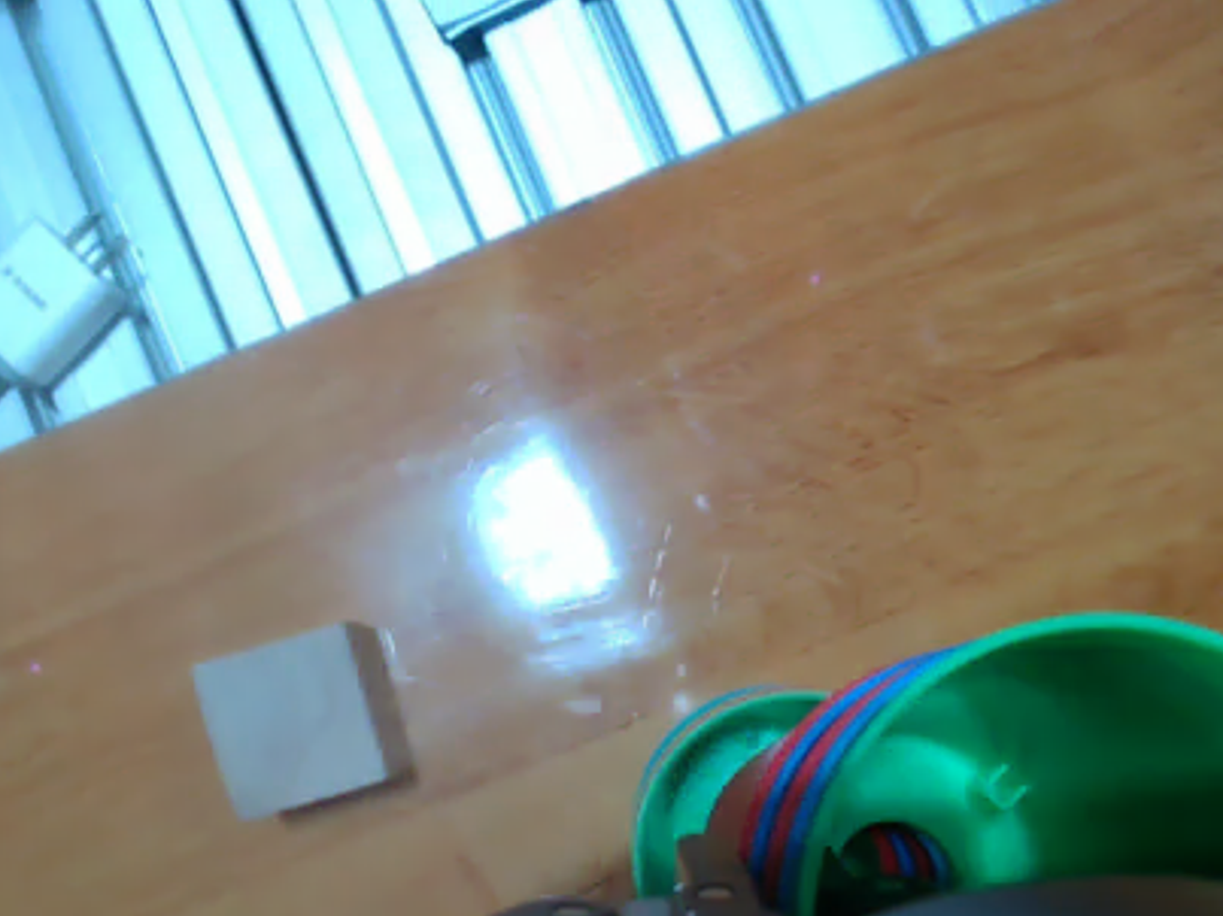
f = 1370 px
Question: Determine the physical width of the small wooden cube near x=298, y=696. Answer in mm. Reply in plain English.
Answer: To fit around the small wooden cube near x=298, y=696, the fingers should spread 56 millimetres.

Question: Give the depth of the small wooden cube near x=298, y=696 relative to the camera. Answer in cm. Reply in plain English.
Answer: The small wooden cube near x=298, y=696 sits 40.0 centimetres from the camera.

